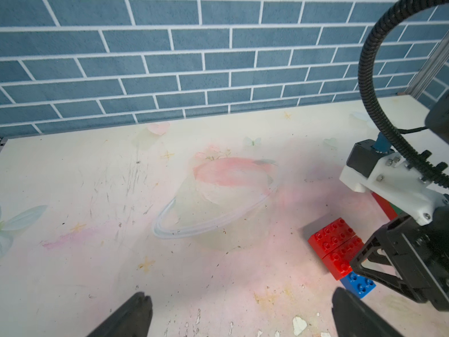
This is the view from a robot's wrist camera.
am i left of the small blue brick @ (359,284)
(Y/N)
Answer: Y.
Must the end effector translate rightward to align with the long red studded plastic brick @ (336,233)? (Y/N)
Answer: Y.
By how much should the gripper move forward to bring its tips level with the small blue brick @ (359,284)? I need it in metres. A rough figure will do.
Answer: 0.12 m.
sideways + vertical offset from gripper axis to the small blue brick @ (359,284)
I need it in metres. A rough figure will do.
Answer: Right by 0.16 m; down by 0.15 m.
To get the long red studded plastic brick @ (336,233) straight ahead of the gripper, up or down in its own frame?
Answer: Down.
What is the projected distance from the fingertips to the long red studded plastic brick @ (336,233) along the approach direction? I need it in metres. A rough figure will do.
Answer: 0.17 m.
